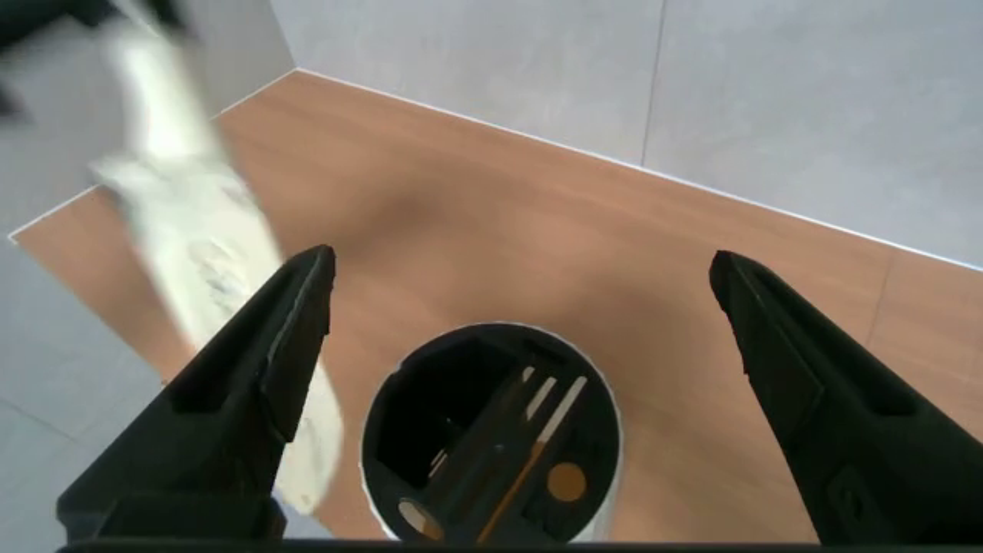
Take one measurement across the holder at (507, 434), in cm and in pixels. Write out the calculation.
True size: about 13.9 cm
Opposite edges: (366, 434), (619, 434)
Size in the image = 619 - 366 = 253 px
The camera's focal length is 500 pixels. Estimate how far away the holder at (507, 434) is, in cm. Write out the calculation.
Distance = focal length * true size / size in the image = 500 * 13.9 / 253 = 27.5 cm
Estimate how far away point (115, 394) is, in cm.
101.1
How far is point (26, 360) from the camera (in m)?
0.870
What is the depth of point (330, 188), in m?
0.807
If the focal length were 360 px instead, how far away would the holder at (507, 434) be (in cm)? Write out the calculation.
Distance = focal length * true size / size in the image = 360 * 13.9 / 253 = 19.8 cm
